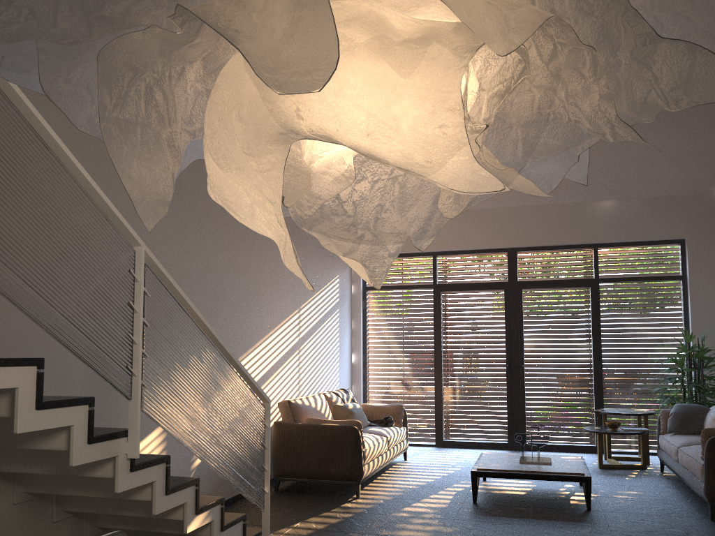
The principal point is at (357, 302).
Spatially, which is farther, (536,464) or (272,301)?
(272,301)

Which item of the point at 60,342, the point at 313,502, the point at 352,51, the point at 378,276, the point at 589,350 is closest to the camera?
the point at 352,51

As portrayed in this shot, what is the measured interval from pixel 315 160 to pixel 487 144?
0.32m

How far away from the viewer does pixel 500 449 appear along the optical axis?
8854 mm

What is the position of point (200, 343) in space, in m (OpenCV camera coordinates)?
(-0.88, 0.23, 3.44)

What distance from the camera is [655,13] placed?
794 millimetres

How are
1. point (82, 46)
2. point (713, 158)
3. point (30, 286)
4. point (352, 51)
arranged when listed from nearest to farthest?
point (352, 51) → point (82, 46) → point (30, 286) → point (713, 158)

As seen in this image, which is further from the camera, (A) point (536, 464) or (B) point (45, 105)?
(A) point (536, 464)

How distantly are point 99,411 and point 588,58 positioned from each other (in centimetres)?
394

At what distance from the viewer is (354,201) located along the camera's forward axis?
103 centimetres

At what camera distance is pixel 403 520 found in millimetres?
5087

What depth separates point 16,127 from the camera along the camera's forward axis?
2.26 metres

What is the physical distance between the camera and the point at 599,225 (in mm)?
8622

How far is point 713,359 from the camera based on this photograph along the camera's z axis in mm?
7570

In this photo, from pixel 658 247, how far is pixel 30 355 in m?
7.93

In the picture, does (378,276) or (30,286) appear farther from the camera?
(30,286)

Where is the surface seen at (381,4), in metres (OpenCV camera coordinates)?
(0.03, -0.36, 0.75)

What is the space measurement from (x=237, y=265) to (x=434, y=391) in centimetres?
433

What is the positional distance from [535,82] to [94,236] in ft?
7.28

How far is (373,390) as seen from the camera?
31.2ft

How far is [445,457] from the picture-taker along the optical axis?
8.20 m

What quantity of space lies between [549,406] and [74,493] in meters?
6.94

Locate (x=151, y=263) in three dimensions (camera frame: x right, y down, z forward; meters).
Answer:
(-1.01, -0.19, 3.05)
